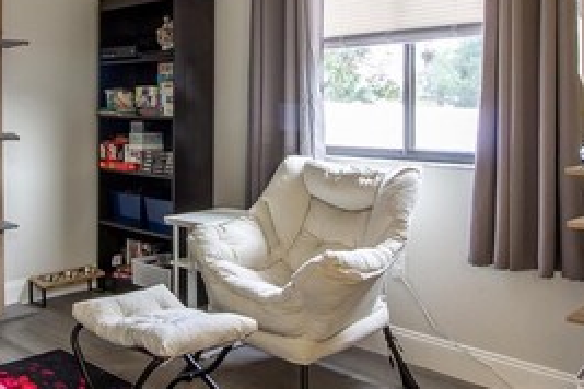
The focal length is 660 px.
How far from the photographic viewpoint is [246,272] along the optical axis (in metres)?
2.73

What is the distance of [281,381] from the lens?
2881 millimetres

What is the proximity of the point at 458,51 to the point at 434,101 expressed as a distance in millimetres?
244

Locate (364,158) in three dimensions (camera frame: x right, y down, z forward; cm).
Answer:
(33, -18, 325)

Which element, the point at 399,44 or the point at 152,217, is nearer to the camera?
the point at 399,44

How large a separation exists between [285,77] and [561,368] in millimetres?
1698

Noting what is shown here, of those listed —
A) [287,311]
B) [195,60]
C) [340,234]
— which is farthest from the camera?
[195,60]

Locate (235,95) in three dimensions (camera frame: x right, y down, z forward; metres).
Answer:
(-0.33, -0.57, 3.68)

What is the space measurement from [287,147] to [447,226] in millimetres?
845

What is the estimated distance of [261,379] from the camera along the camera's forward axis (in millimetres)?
2890

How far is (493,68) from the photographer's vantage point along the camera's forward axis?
2703 millimetres

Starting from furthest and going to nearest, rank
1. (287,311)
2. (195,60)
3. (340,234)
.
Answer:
1. (195,60)
2. (340,234)
3. (287,311)

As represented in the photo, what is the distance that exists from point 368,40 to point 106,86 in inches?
74.5

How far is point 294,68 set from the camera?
326 centimetres

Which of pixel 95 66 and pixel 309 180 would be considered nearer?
pixel 309 180

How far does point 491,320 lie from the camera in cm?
294

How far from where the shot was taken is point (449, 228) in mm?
3001

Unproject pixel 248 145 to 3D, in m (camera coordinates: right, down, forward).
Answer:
(-0.25, -0.27, 3.52)

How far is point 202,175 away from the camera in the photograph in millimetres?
3735

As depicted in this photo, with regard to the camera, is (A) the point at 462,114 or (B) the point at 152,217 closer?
(A) the point at 462,114

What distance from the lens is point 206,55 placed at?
12.2ft

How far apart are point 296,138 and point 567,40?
1294 millimetres

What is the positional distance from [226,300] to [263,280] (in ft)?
0.86
